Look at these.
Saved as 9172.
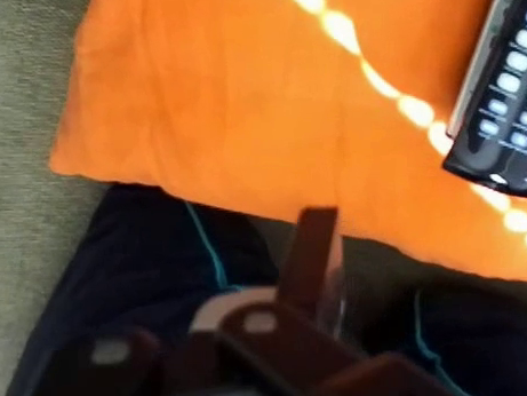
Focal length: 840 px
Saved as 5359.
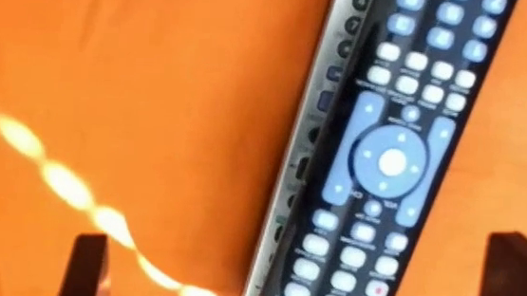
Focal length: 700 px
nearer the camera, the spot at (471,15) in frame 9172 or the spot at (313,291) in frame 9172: The spot at (313,291) in frame 9172
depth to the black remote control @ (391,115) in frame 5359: 24.8 centimeters
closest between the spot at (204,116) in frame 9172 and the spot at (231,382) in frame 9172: The spot at (231,382) in frame 9172
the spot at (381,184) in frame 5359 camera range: 25.1 centimeters
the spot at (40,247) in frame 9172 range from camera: 68.8 centimeters
